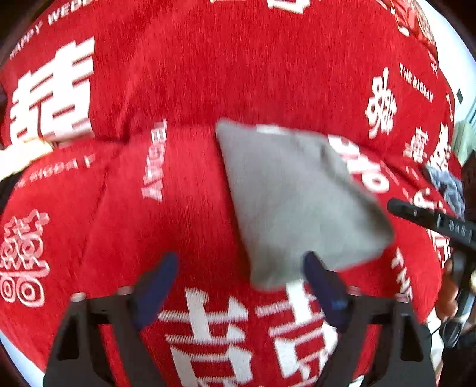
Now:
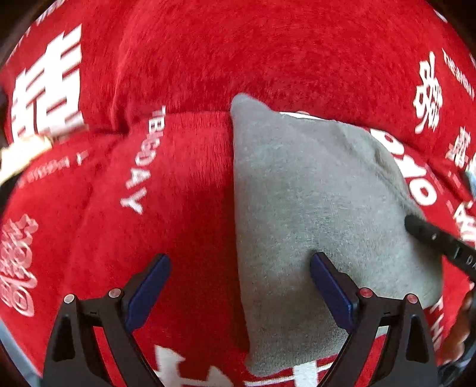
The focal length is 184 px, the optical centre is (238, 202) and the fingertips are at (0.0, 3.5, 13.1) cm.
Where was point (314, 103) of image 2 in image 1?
[283, 119]
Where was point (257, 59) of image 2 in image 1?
[241, 87]
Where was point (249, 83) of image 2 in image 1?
[234, 105]
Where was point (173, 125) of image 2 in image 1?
[174, 136]
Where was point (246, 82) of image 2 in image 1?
[232, 105]
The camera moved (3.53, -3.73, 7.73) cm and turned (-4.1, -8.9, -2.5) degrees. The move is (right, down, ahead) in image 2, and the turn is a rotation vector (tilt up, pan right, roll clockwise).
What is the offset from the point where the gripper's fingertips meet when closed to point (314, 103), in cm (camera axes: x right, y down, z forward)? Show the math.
Match in image 1: (283, 119)
Lens distortion: too large to triangulate
Depth by eye ≈ 25.1 cm
Right of the camera ≈ 12.4 cm
Down from the camera ≈ -16.3 cm
Offset = (right, down, depth) − fingertips = (12.4, -16.3, 25.1) − (0.0, 3.5, 13.1) = (12.4, -19.8, 12.0) cm
Between the fingers? no
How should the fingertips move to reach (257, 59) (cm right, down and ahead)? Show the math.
Match in image 1: (241, 87)
Lens distortion: too large to triangulate
Depth by eye ≈ 19.4 cm
Right of the camera ≈ 2.5 cm
Down from the camera ≈ -19.4 cm
Offset = (right, down, depth) − fingertips = (2.5, -19.4, 19.4) − (0.0, 3.5, 13.1) = (2.5, -22.9, 6.3) cm
Between the fingers? no
